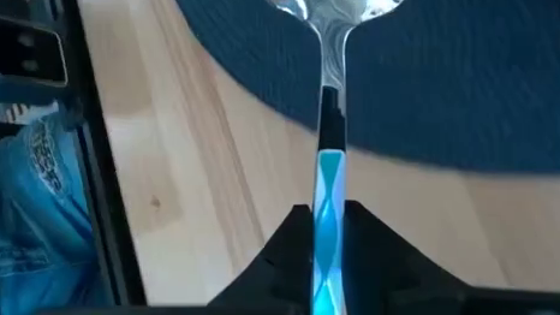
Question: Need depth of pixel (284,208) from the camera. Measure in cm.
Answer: About 18.9 cm

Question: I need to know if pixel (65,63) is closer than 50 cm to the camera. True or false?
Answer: True

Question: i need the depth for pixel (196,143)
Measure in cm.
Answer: About 22.1 cm

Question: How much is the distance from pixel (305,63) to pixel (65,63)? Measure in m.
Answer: About 0.175 m

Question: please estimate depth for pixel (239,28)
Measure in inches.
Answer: About 8.0 in

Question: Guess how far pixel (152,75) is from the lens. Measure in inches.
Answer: About 9.6 in

